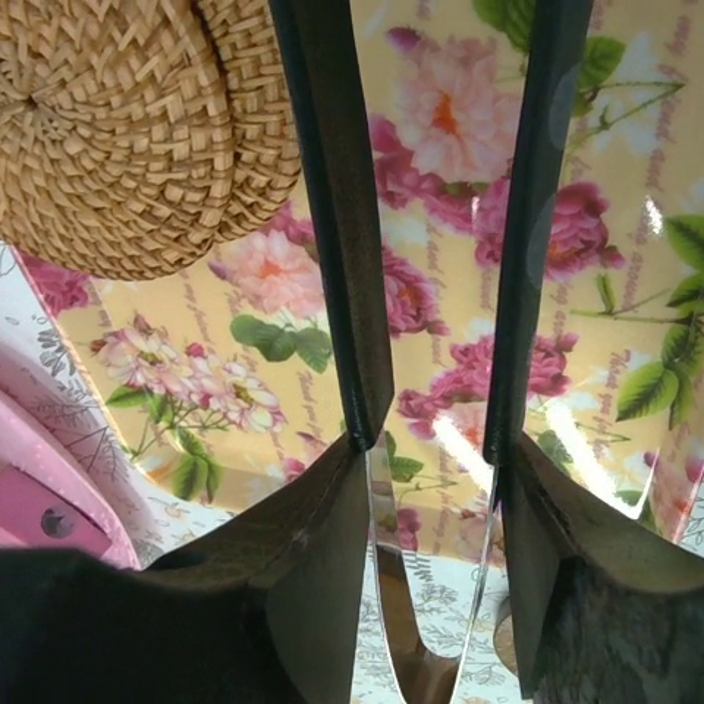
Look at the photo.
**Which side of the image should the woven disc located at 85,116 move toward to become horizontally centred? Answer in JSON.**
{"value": "right"}

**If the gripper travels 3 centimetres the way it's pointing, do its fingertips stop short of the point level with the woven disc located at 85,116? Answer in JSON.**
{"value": true}

